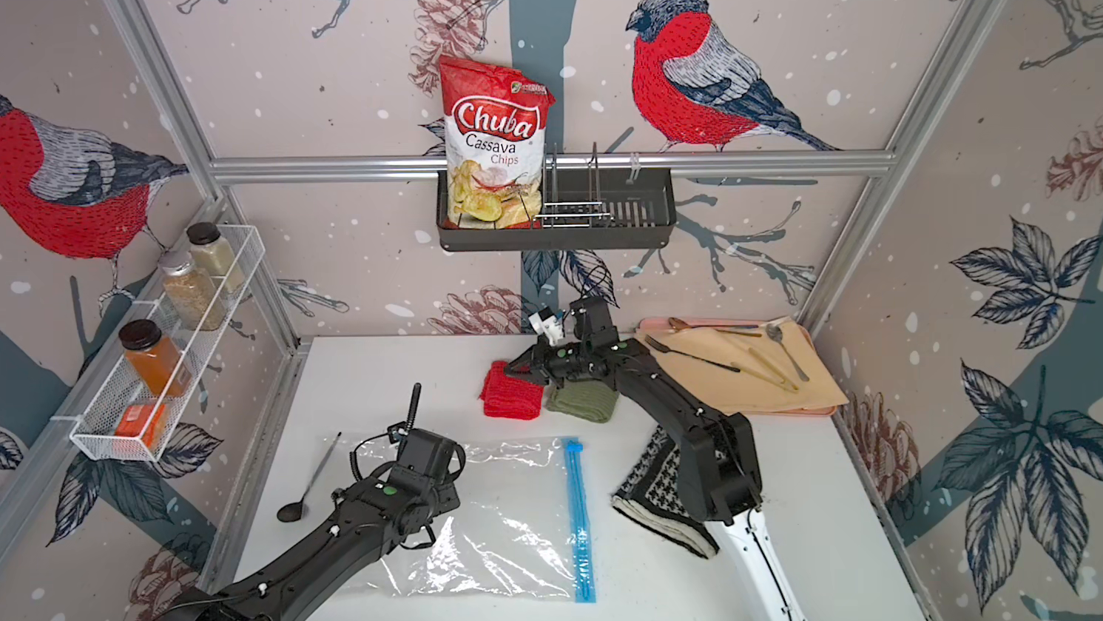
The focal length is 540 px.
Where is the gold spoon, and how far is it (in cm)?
(676, 323), 124.7 cm
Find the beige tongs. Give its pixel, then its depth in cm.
(784, 380), 114.5 cm
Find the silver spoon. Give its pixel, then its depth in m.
(774, 331), 1.228 m
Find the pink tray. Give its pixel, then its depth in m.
(667, 323), 1.250 m
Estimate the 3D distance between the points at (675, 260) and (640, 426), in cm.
37.7
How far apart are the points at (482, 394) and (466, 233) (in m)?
0.332
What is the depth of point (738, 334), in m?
1.233
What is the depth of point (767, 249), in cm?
114.3
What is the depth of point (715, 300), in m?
1.240
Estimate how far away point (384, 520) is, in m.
0.588
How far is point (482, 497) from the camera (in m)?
0.979
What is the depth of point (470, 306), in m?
1.235
